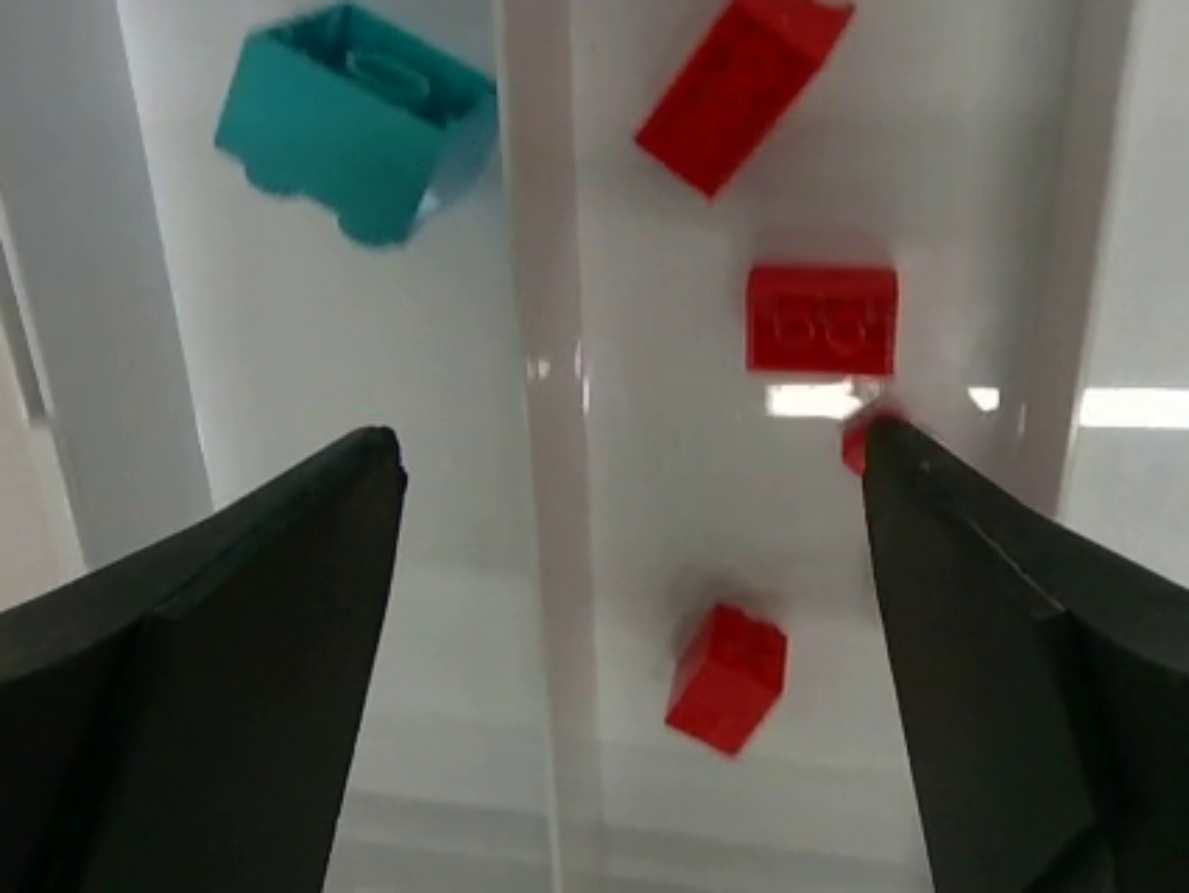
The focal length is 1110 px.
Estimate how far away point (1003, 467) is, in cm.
19.1
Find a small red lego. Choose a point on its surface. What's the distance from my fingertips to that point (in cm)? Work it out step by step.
Where the fingertips would meet: pixel (631, 446), depth: about 14.9 cm
Small red lego: pixel (771, 37), depth: about 15.5 cm
Forward = object depth - fingertip depth = 15.5 - 14.9 = 0.6 cm
Right of the fingertips: about 2.0 cm
Down from the fingertips: about -5.7 cm
Distance = sqrt(forward^2 + right^2 + down^2) = sqrt(0.6^2 + 2.0^2 + (-5.7)^2) = 6.1 cm
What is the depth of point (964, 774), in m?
0.10
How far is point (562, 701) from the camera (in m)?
0.23
